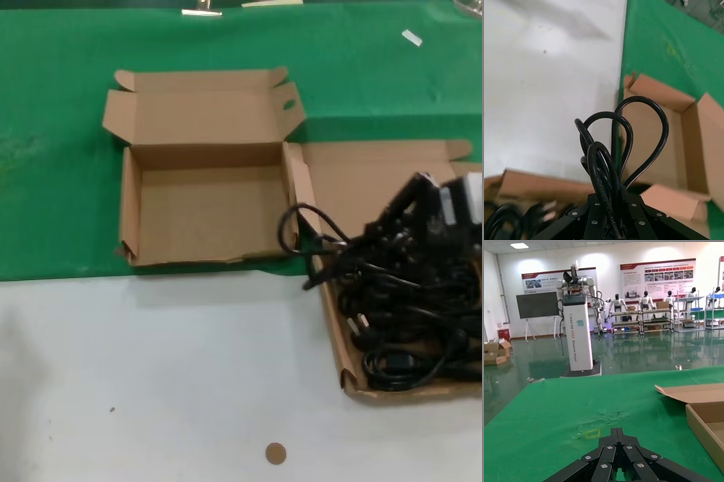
In the actual world, point (681, 111) is how far from the empty box located at (689, 150)? Answer: 11.4 cm
Given point (676, 123) and point (701, 150), return the one closer to the camera. Answer: Point (701, 150)
Find the distance between the empty box located at (689, 150) and the camera. Answer: 47.3 cm
how far apart point (676, 123) and point (701, 150) Answer: 9.8 cm
